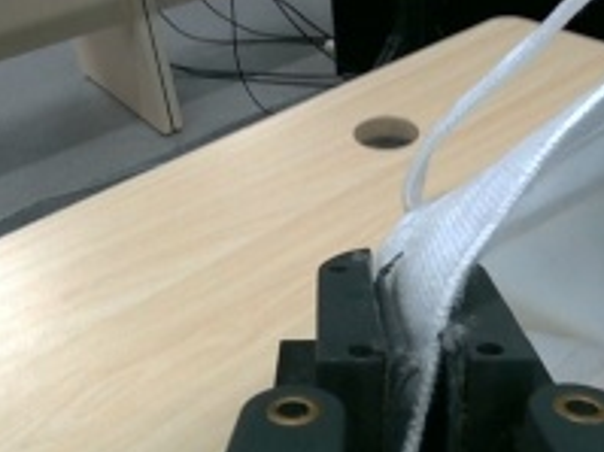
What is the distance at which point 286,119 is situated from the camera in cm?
51.8

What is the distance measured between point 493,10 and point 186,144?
864 mm

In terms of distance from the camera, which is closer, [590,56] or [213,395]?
[213,395]

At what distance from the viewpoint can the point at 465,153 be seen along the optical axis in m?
0.462

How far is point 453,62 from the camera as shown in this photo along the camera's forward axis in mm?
577

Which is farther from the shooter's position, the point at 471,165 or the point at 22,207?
the point at 22,207

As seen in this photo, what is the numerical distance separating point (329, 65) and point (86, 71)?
0.774 meters

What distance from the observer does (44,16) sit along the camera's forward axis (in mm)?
1497

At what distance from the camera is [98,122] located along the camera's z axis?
1.953 metres

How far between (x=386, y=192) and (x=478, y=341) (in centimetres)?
35.5

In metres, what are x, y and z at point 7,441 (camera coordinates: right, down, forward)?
(-0.132, 0.097, 0.298)

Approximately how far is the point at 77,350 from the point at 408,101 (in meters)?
0.320

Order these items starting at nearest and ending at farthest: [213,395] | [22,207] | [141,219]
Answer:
[213,395] → [141,219] → [22,207]

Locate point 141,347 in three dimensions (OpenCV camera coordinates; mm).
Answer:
(-81, 62, 337)

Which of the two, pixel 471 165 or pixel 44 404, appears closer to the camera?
pixel 44 404

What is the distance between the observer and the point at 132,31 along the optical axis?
167.0 cm

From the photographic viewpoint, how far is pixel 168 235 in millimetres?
411

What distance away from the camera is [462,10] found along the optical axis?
1433mm

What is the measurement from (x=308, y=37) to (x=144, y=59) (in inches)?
28.59

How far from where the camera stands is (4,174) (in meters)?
1.766

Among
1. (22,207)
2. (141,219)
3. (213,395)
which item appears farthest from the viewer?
(22,207)

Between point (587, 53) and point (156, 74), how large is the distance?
1342 mm

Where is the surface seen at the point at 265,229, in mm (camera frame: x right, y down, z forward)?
(-22, 2, 408)
